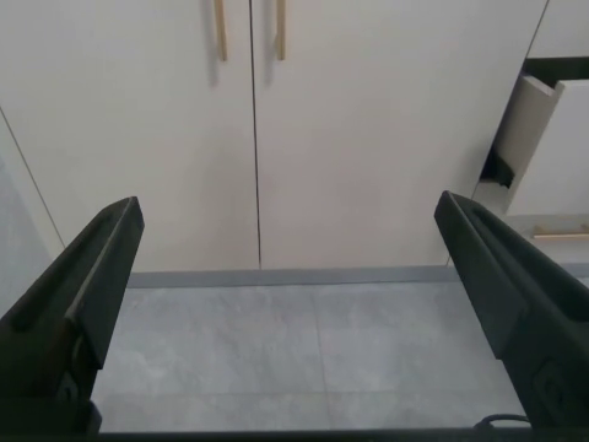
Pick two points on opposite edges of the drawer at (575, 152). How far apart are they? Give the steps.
True size ≈ 25.8 cm
Edge pixels: (574, 59), (577, 213)
Size in the image = √((577 - 574)² + (213 - 59)²) = 154 px
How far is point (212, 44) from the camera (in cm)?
57.7
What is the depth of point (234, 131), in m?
0.67
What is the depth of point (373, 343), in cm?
88.4
